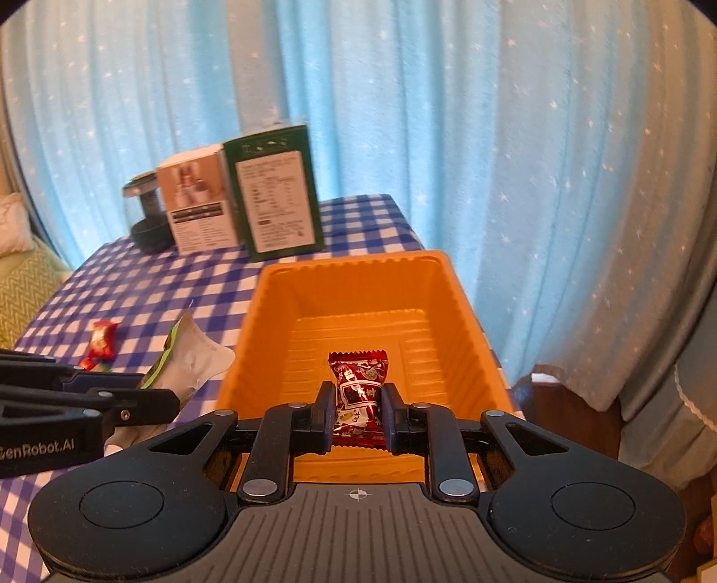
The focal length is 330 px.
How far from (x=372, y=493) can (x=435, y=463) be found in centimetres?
1.7

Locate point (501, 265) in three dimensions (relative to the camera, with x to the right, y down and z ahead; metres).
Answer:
(0.376, -0.119, 0.820)

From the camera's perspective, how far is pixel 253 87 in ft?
1.893

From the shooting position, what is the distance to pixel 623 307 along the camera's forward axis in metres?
0.807

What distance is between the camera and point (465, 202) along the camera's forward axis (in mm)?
750

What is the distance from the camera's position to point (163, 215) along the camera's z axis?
610 millimetres

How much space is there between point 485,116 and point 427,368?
595 mm

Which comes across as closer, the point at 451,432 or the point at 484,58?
the point at 451,432

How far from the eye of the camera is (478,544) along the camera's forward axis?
41 millimetres

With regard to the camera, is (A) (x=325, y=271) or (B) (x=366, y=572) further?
(A) (x=325, y=271)

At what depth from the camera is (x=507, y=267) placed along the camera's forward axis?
81.6cm

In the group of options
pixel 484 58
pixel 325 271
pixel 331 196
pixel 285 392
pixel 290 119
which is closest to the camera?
pixel 285 392

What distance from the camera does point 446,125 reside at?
25.89 inches

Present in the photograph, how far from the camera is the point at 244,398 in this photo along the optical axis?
25.7 cm

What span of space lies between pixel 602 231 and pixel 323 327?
2.727ft

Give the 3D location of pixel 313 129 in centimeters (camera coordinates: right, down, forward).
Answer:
(-10.5, -43.6, 72.4)

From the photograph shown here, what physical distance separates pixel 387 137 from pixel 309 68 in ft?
0.867

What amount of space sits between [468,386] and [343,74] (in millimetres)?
657

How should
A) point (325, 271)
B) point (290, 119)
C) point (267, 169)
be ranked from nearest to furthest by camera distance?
1. point (325, 271)
2. point (267, 169)
3. point (290, 119)

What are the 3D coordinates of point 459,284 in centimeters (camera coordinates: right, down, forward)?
(10.2, -2.6, 32.5)

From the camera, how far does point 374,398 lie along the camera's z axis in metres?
0.134

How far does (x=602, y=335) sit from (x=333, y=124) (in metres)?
1.035

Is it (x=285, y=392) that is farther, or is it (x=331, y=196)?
(x=331, y=196)
